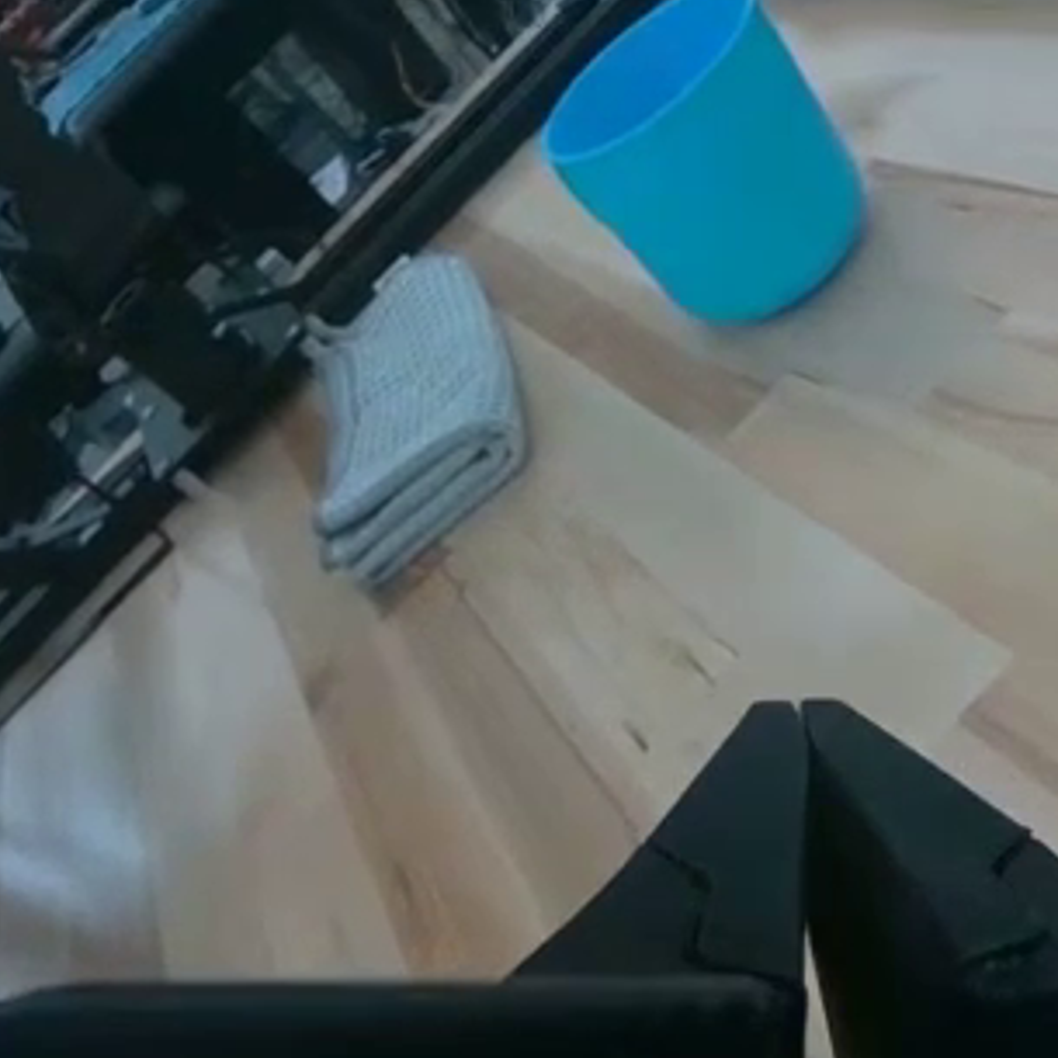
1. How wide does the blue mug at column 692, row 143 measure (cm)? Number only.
8.0
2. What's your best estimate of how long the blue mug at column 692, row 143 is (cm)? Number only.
11.6
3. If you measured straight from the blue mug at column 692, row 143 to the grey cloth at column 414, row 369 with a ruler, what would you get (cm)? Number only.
22.6
